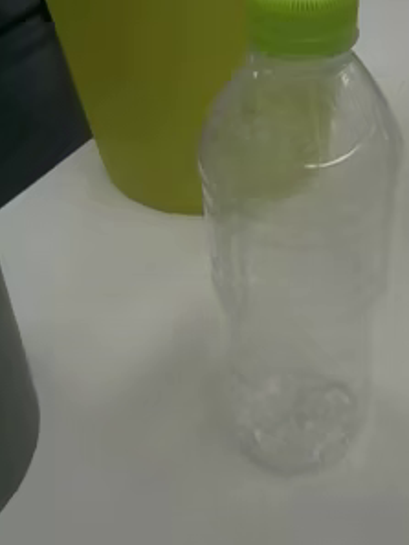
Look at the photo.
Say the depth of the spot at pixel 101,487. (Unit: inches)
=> 12.7
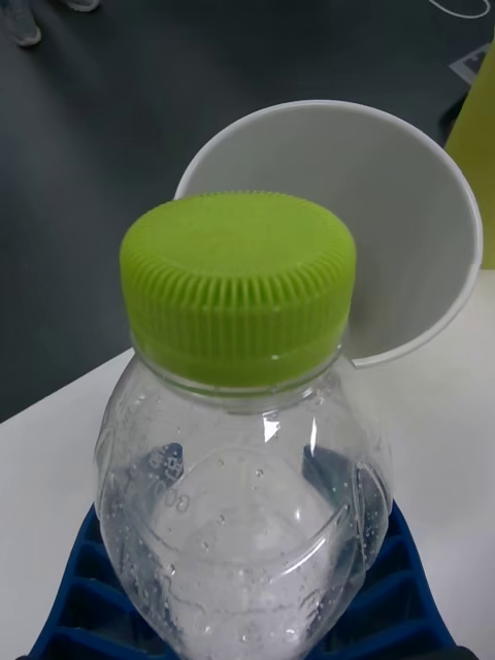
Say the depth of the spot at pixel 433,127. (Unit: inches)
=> 54.9
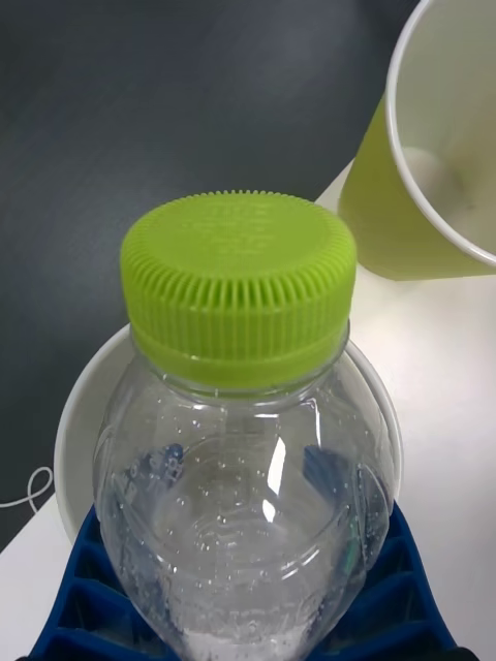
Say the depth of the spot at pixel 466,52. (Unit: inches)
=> 11.7
